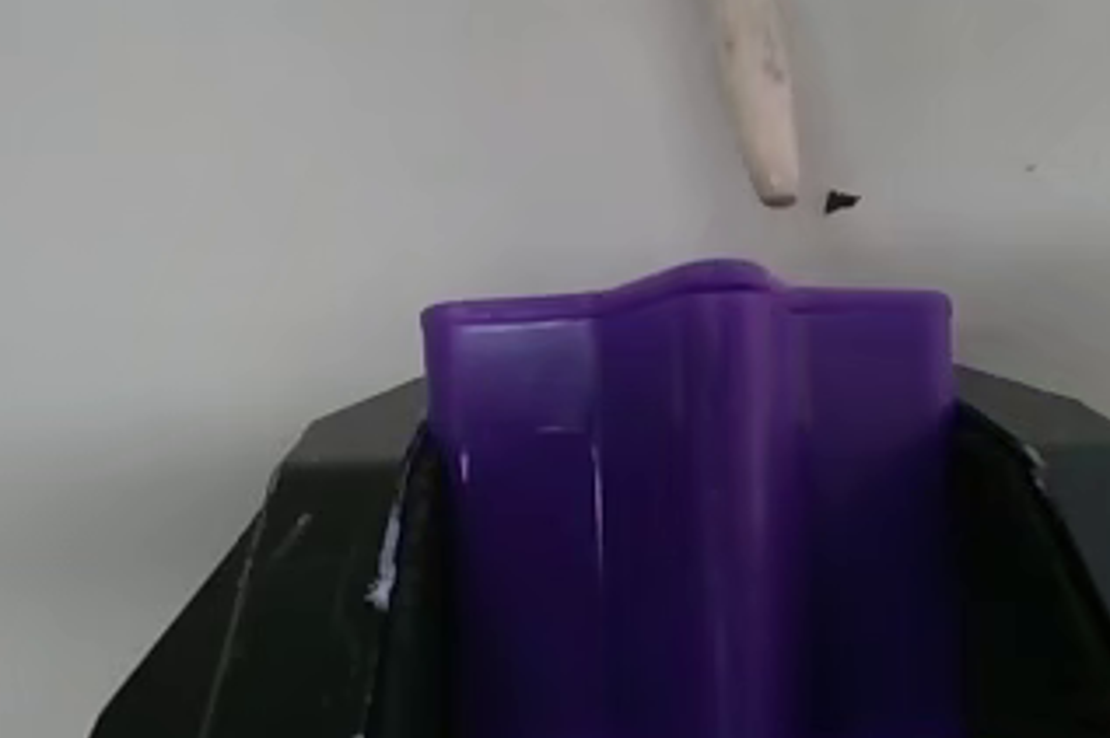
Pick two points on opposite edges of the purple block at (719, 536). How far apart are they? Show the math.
True span ≈ 2.9 cm
Opposite edges: (456, 551), (942, 525)
Span in pixels = √((942 − 456)² + (551 − 525)²) = 487 px
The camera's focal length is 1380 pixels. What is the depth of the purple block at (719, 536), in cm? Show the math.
Distance = focal length × true span ÷ span in pixels = 1380 × 2.9 ÷ 487 = 8.2 cm
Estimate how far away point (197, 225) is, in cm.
10.5
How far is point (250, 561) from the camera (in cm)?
7.1
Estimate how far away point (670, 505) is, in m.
0.08
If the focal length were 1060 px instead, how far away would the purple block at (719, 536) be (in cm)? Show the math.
Distance = focal length × true span ÷ span in pixels = 1060 × 2.9 ÷ 487 = 6.3 cm
